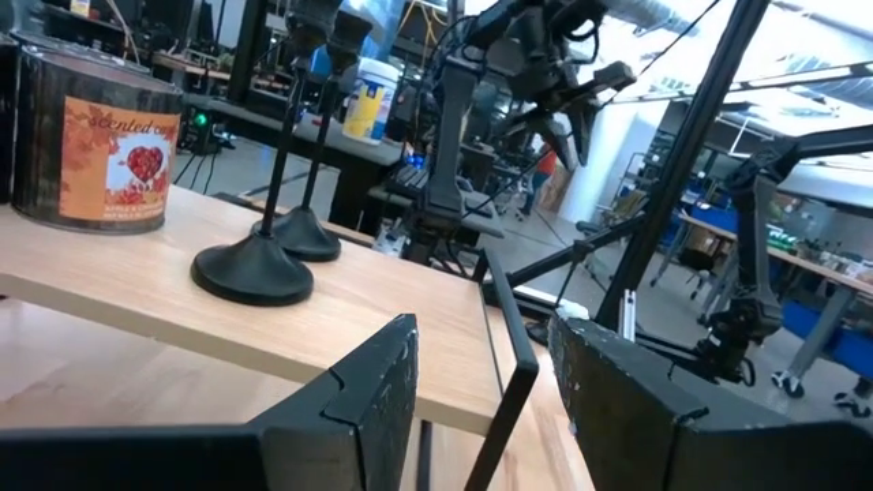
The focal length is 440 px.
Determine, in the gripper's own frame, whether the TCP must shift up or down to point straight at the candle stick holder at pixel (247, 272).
down
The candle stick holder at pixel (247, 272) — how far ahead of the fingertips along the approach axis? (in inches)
5.2
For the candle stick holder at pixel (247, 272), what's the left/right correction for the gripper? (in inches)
left: 4.7
